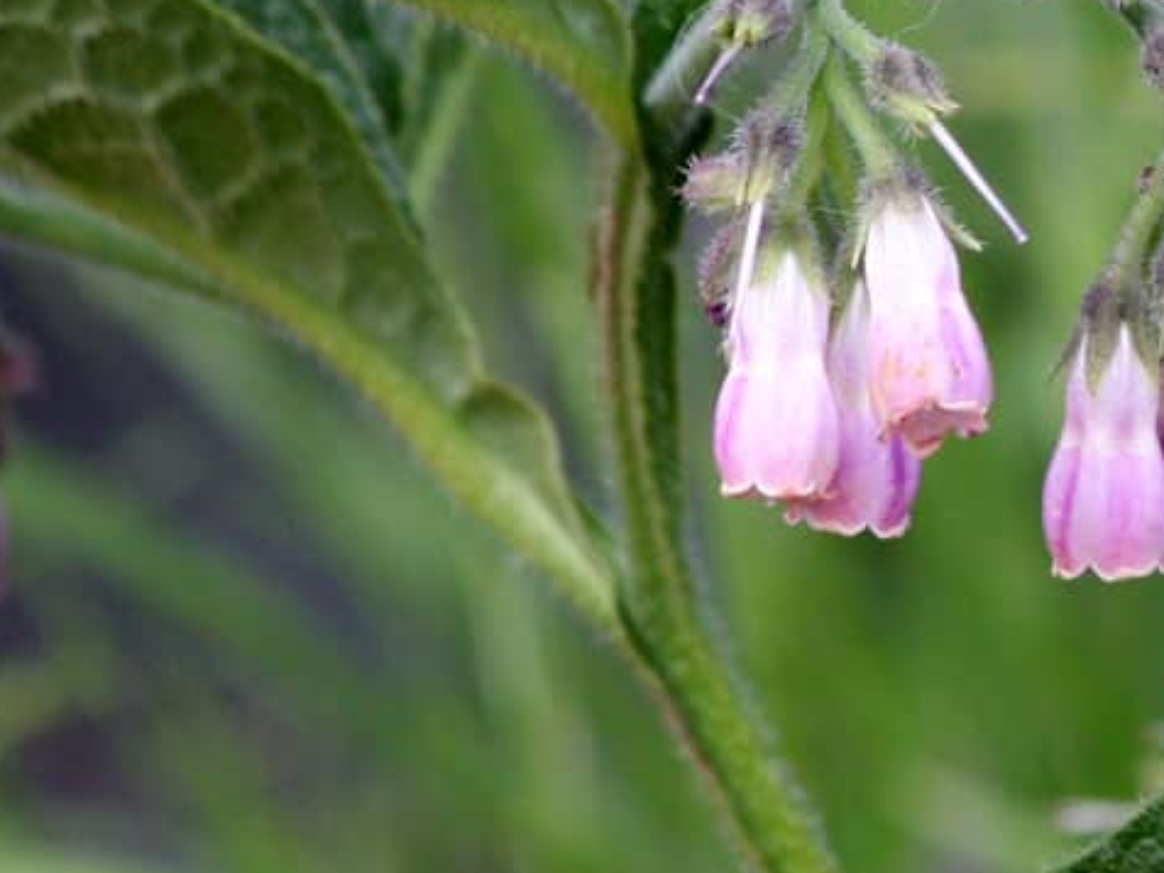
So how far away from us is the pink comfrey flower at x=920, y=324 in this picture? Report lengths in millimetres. 336 mm.
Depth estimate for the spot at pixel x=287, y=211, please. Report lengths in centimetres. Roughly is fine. 36 cm.
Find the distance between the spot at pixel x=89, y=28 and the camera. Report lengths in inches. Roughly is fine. 13 in.
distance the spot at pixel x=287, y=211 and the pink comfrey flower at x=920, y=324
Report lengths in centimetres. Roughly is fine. 4 cm.
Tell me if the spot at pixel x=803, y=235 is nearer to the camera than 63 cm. Yes.
